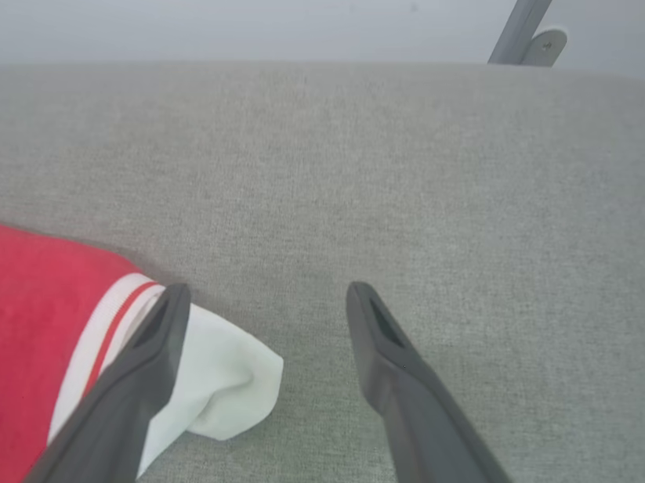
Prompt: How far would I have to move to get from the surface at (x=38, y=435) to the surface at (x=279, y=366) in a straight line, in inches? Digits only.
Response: 4.1

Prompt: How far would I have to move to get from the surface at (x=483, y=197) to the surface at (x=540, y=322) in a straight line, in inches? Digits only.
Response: 3.1

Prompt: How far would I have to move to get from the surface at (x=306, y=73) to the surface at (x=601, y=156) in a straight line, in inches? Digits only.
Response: 8.5

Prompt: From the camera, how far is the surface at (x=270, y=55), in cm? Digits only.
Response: 46.5

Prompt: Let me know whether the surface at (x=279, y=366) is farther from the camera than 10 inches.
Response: no

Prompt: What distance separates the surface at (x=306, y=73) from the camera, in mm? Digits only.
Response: 313

